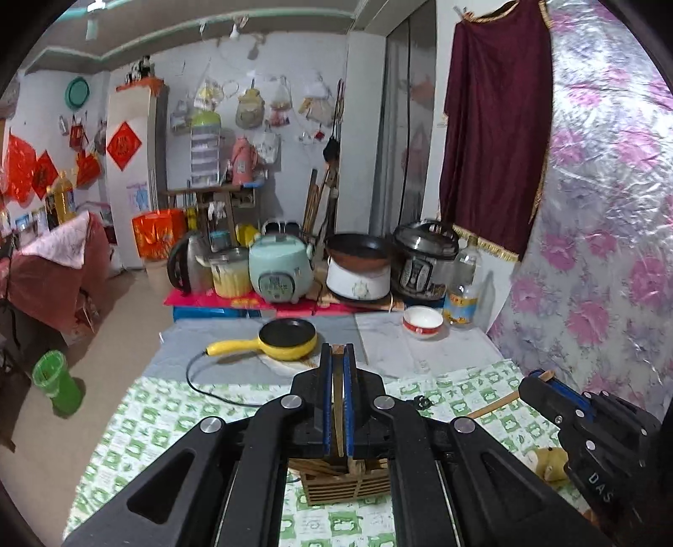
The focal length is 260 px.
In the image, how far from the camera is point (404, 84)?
1723 mm

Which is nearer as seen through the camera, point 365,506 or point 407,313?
point 365,506

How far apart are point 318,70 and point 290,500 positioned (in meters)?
2.578

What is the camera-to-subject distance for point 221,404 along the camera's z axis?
45.2cm

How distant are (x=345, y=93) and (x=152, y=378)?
7.231 ft

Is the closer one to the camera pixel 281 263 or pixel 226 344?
pixel 226 344

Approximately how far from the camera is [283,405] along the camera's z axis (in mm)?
77

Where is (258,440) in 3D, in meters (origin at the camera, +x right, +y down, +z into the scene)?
(-0.022, 0.043, 0.062)

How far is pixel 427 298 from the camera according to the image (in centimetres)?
87.9

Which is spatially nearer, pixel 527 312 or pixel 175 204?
pixel 527 312

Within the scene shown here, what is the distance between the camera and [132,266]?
194.2 centimetres

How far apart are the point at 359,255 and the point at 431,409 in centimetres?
55.4

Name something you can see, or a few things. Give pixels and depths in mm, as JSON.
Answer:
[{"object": "wooden utensil holder", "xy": [345, 483], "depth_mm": 252}]

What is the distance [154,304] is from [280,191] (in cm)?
143.4

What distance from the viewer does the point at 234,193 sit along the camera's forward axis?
179.9 cm

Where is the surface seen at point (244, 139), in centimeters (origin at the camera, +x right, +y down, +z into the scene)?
(-69.7, -109.4, 161.3)

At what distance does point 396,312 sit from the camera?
2.823 ft

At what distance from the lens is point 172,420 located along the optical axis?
0.384 metres
